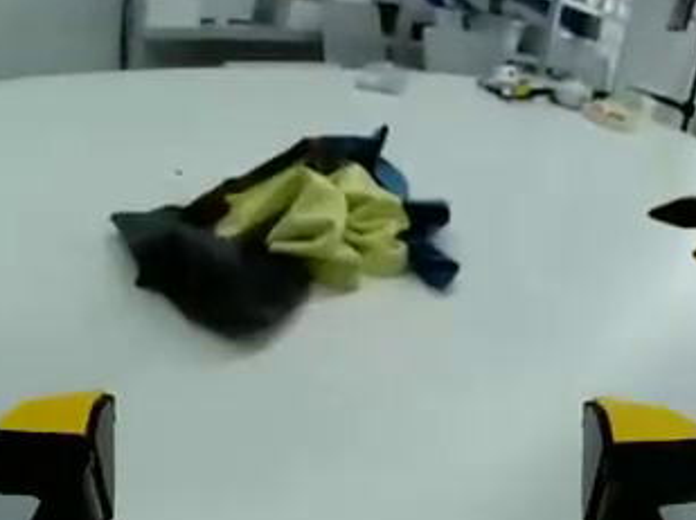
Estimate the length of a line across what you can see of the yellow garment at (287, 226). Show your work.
True span ≈ 17.9 cm
Edges: (217, 226), (406, 226)
Span in pixels = 406 − 217 = 189 px
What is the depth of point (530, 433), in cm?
28.7
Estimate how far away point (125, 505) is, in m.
0.20
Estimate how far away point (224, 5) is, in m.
2.29
